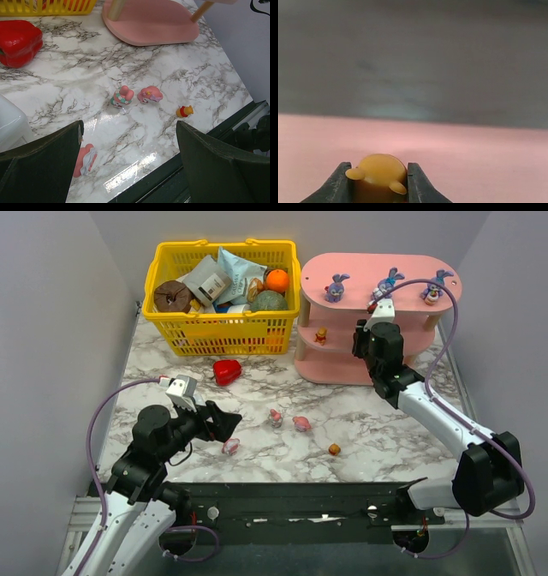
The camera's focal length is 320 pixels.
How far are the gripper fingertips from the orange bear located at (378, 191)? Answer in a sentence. That's about 2.2 centimeters.
